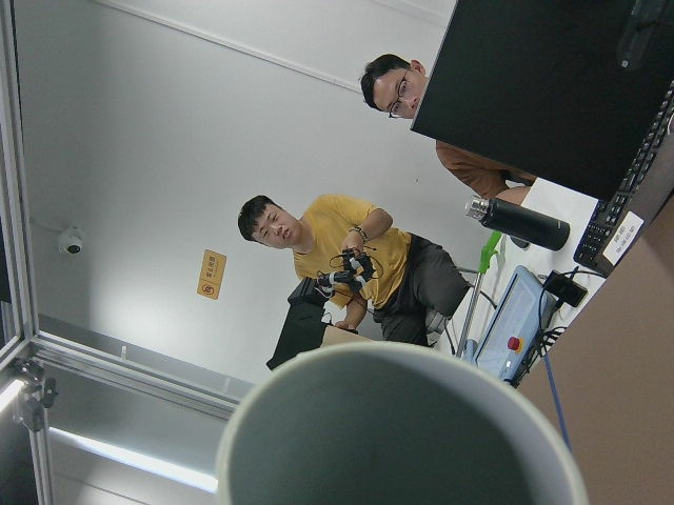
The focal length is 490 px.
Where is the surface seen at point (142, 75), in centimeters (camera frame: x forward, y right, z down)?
(265.2, -106.3, -96.1)

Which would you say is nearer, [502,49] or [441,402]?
[441,402]

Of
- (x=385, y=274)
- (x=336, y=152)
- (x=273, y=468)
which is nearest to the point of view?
(x=273, y=468)

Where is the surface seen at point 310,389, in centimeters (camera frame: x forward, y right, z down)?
(16.3, -0.9, 4.7)

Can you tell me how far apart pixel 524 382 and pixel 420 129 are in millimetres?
480

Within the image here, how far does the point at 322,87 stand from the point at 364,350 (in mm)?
2572

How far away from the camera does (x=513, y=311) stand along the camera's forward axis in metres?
1.16

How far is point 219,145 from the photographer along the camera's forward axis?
278.8 cm

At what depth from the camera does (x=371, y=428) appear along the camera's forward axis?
6.83 inches

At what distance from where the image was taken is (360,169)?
2.75m

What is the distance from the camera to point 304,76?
2552 millimetres

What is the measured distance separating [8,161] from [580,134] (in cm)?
83.9

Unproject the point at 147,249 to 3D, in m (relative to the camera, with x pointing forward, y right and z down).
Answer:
(3.186, -1.241, -0.006)

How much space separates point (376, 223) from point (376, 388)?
187.9 cm

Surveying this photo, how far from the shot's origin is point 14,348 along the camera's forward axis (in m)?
0.97

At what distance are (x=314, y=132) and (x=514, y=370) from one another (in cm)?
194.1

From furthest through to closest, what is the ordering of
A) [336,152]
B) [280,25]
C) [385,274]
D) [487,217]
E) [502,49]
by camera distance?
[336,152]
[280,25]
[385,274]
[487,217]
[502,49]

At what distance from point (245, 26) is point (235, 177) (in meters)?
0.82

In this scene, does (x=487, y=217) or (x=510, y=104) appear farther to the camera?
(x=487, y=217)

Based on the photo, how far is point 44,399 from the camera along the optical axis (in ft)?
3.13

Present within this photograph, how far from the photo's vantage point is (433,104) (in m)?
0.67

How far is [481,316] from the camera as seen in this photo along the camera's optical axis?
54.88 inches
